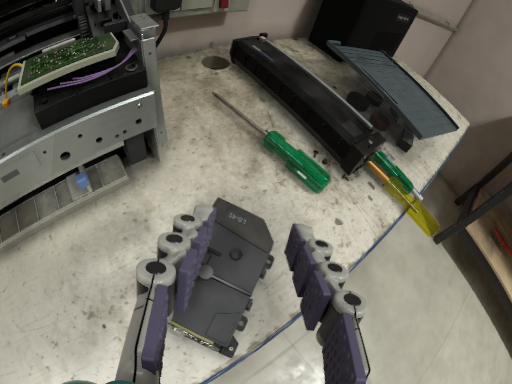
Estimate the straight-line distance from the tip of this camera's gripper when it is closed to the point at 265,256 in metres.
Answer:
0.060

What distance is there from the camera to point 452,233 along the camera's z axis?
112.9cm

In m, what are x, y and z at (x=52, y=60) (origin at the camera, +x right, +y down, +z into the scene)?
(-0.145, -0.094, 0.128)

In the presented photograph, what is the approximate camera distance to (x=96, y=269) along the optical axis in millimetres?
186

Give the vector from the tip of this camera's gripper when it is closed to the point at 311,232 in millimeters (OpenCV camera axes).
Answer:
(36, -6, 7)

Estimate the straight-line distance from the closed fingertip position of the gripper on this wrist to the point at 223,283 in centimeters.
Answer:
5.5

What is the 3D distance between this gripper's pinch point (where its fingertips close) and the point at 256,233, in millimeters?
62

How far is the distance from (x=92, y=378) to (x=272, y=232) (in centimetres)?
20.7

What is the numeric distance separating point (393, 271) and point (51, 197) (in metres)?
1.302

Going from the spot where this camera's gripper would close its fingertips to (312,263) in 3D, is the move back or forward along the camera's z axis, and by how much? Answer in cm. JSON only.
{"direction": "back", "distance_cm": 2.8}

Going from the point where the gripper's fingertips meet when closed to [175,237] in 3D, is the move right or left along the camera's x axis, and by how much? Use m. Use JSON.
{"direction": "left", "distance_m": 0.033}

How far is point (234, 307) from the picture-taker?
0.574 ft

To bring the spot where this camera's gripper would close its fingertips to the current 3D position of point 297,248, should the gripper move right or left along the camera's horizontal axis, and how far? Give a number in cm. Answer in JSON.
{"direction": "right", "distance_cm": 2.6}

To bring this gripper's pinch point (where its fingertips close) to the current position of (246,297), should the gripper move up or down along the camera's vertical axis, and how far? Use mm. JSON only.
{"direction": "down", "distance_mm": 48}

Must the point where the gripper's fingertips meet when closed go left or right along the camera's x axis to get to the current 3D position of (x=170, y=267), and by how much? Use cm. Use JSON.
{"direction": "left", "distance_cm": 2.9}

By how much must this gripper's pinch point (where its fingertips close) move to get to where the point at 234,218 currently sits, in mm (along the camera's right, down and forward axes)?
(-15, -8, 65)

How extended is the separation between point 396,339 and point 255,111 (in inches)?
45.09

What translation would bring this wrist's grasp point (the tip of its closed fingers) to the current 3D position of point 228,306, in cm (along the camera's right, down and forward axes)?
(-1.7, 5.2, 2.8)

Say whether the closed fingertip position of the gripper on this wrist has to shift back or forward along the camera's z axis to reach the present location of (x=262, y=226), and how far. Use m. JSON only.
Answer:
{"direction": "forward", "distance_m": 0.067}

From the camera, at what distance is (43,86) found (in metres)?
0.128
